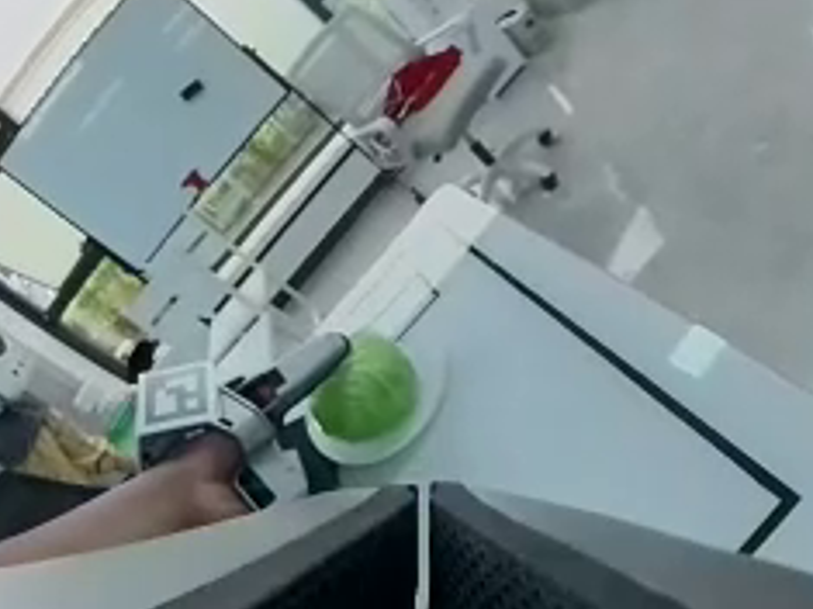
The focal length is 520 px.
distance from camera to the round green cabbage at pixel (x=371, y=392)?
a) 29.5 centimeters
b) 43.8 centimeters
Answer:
b
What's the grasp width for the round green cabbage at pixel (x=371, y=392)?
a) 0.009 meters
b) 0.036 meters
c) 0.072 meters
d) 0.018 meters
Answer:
c
